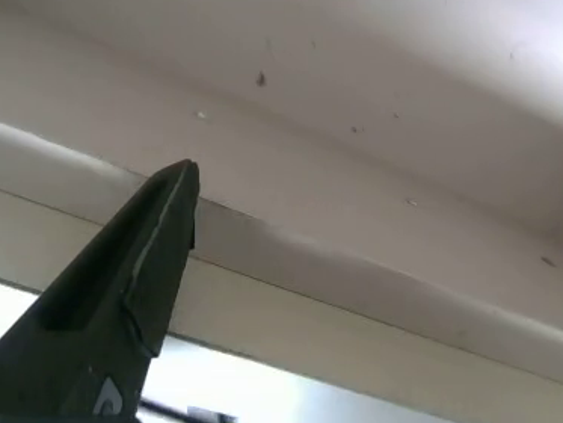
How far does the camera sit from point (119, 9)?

around 9.6 in

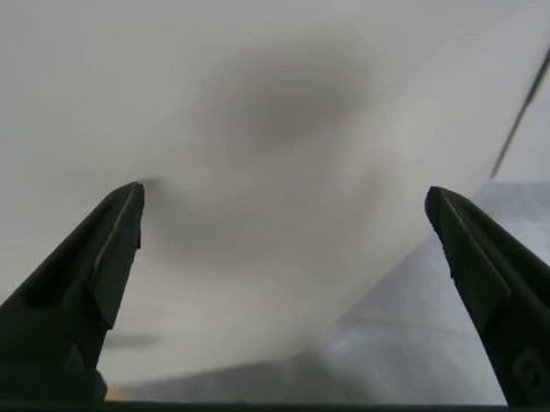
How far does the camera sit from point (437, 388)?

around 24.8 in

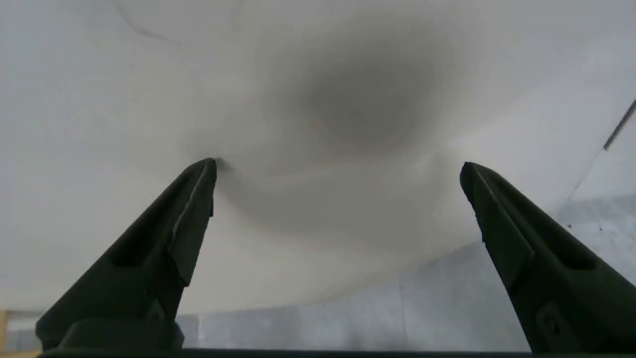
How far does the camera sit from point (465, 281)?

around 23.1 in

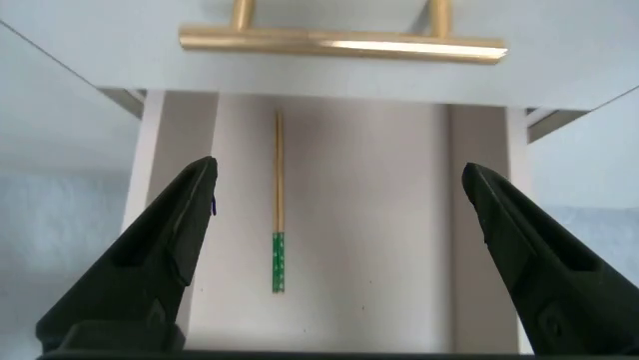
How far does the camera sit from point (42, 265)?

around 31.3 in

